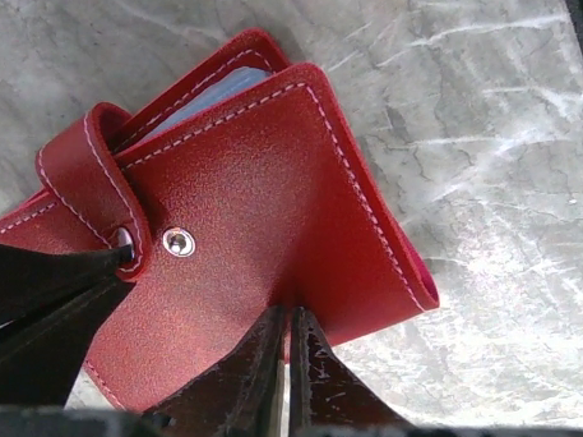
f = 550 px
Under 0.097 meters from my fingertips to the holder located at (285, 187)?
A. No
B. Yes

B.

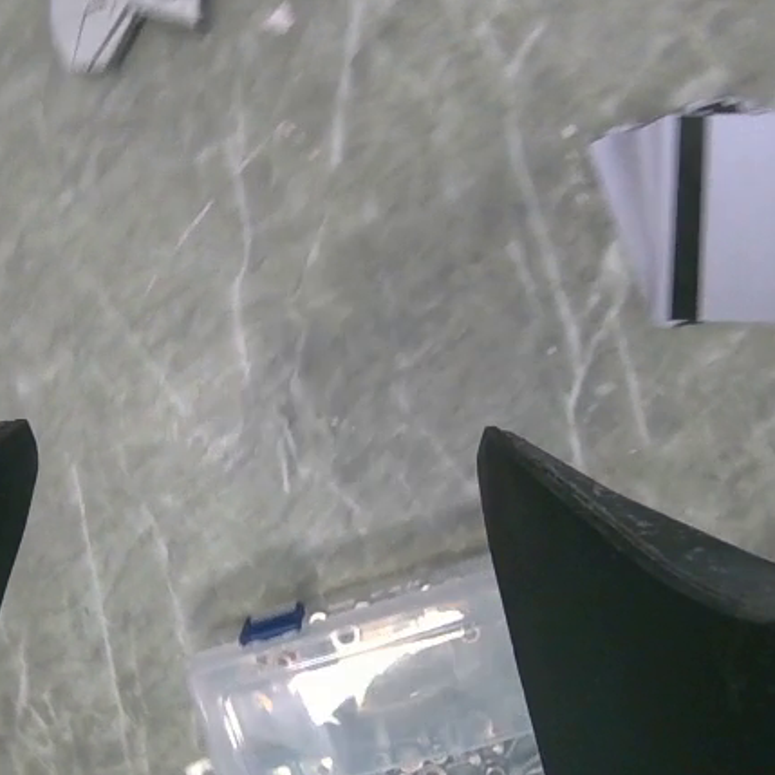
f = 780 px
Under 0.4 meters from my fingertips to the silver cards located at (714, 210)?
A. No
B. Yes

B.

